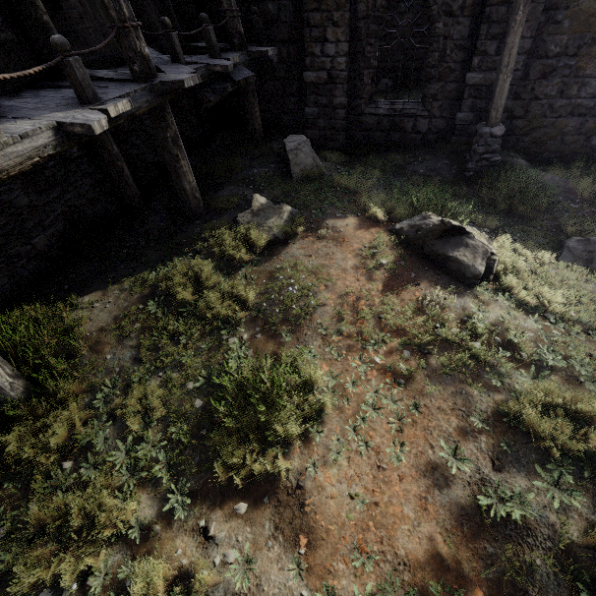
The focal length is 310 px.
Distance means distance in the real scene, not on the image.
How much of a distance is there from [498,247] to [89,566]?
23.2ft

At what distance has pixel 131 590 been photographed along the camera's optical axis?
2741 millimetres

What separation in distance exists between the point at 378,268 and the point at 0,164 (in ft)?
16.7

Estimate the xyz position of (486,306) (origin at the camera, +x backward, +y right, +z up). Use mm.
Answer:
(-4540, 2711, -120)

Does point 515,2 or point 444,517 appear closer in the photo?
point 444,517

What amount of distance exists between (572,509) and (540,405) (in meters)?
0.94

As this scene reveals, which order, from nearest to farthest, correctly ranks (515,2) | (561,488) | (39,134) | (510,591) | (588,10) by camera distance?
(510,591) < (561,488) < (39,134) < (515,2) < (588,10)

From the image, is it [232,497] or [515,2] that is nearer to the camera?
[232,497]

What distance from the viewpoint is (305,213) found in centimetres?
669

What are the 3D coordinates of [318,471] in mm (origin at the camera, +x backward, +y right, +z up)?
(-3395, 217, -1875)

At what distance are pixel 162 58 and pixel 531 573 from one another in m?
9.72

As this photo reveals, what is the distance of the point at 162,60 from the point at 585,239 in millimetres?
9270

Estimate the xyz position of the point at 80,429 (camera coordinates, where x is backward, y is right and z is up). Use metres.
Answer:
(-3.84, -2.67, -1.61)

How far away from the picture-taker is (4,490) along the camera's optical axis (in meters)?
3.56

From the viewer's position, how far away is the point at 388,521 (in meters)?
3.02

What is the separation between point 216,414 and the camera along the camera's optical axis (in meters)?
3.95

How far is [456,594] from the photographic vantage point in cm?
263

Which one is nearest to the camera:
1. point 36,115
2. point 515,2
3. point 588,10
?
point 36,115

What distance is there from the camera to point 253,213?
6342 millimetres

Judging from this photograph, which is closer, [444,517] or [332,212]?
[444,517]

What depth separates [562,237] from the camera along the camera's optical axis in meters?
6.65

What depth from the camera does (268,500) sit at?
10.8 feet

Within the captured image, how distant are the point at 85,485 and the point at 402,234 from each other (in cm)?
585
